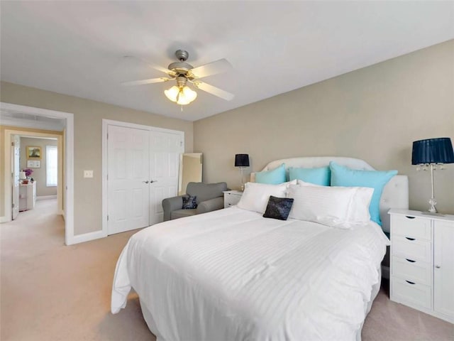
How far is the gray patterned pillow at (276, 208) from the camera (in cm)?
204.1
